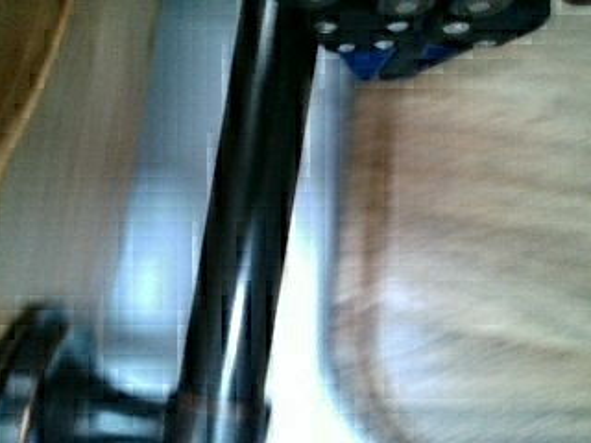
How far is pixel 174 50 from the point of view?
224 mm

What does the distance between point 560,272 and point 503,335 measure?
0.101 ft

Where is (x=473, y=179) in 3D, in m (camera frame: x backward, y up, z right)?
(-0.214, 0.015, 0.066)

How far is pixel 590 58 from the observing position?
8.62 inches

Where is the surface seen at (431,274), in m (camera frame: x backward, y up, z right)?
(-0.210, -0.019, 0.049)

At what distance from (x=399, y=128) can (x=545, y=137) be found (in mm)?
53

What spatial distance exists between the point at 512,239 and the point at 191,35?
145 mm

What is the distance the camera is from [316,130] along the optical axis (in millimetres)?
221

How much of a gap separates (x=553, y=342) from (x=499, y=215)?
0.159ft

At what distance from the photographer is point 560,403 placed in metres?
0.206

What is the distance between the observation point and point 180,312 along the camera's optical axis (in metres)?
0.218

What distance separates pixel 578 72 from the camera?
0.218 m

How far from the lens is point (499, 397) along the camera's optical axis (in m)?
0.206

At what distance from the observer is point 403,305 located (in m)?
0.209

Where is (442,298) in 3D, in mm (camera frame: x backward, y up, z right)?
(-210, -28, 53)

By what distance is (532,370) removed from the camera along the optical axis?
20.7cm

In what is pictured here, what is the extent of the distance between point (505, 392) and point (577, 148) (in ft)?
0.303

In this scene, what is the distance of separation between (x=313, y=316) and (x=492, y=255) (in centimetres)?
6.9
